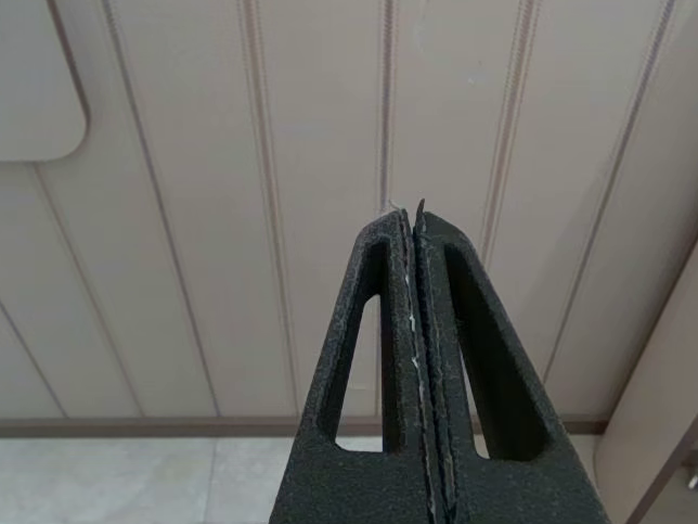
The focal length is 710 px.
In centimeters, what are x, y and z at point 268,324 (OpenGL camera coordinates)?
(-10.7, -8.3, -94.6)

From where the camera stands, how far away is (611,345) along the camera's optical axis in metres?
0.975

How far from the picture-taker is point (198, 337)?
96.5cm

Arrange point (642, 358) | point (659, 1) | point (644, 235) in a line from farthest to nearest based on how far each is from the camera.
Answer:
point (642, 358), point (644, 235), point (659, 1)

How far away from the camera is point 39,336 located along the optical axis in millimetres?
958

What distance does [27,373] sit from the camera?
1019 millimetres

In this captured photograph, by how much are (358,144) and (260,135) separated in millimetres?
100

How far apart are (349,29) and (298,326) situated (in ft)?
1.425

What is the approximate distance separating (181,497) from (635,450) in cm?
65.0

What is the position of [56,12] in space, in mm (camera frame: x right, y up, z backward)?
(-257, 220, -624)

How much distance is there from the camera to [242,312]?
92.7 centimetres

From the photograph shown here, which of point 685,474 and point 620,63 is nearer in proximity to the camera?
point 620,63

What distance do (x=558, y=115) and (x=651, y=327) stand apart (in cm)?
38.9

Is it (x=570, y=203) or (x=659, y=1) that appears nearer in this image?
(x=659, y=1)

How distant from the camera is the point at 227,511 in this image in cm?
104.7

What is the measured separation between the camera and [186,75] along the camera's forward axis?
67.1 centimetres

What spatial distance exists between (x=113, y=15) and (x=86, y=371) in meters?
0.568

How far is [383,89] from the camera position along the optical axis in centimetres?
68.4

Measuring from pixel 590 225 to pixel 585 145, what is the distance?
0.385ft

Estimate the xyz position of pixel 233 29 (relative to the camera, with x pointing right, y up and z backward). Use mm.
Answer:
(-103, 209, -638)

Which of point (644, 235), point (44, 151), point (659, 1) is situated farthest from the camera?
point (644, 235)

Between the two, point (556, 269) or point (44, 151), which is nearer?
point (44, 151)

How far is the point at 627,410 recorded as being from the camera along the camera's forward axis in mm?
1006
